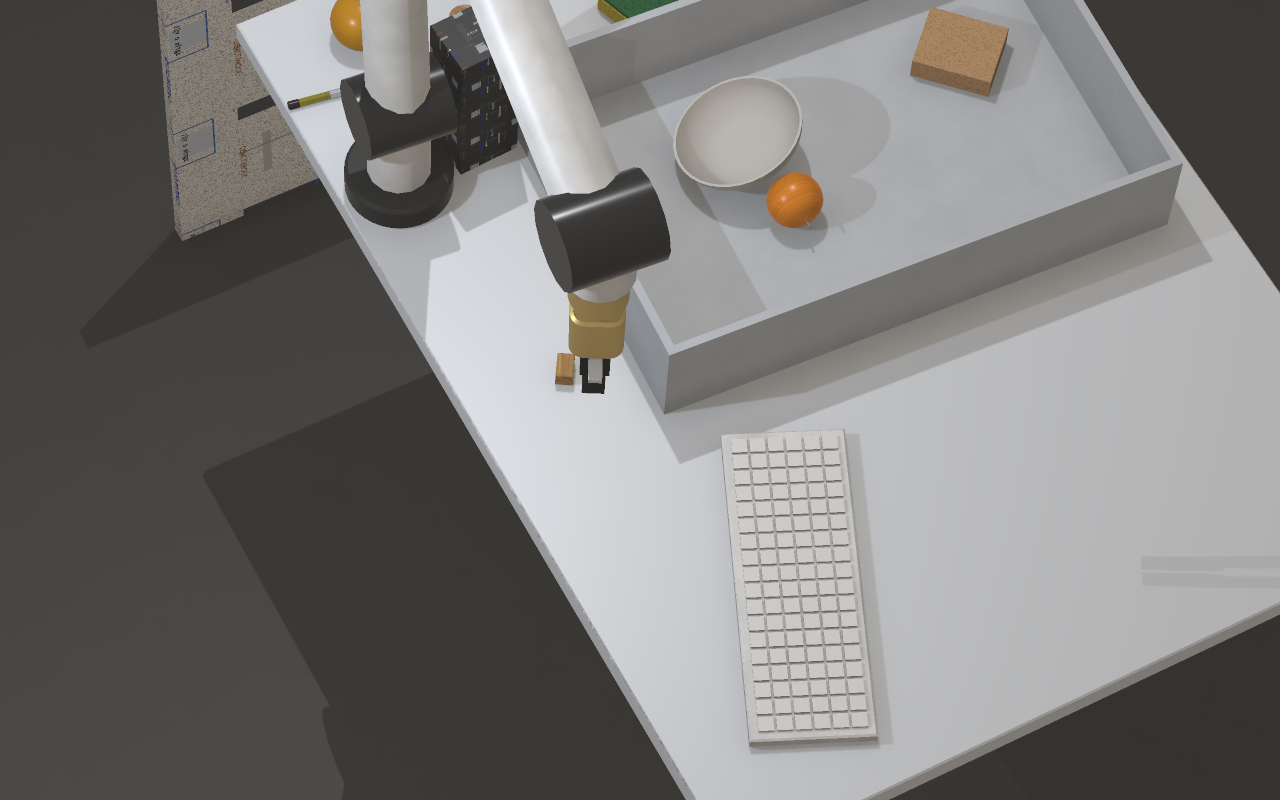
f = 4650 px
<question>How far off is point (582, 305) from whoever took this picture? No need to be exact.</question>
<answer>14 feet</answer>
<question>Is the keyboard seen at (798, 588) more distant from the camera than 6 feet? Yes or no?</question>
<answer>Yes</answer>
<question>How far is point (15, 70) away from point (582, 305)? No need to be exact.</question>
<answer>6 feet</answer>
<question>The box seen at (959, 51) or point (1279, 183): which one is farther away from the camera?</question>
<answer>Point (1279, 183)</answer>
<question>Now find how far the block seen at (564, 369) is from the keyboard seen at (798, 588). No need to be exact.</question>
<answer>1 foot</answer>
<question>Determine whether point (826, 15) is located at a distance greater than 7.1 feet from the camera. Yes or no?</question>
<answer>Yes</answer>
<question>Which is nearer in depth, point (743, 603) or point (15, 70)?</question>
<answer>Point (743, 603)</answer>
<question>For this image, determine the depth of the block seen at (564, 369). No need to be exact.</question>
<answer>16 feet</answer>
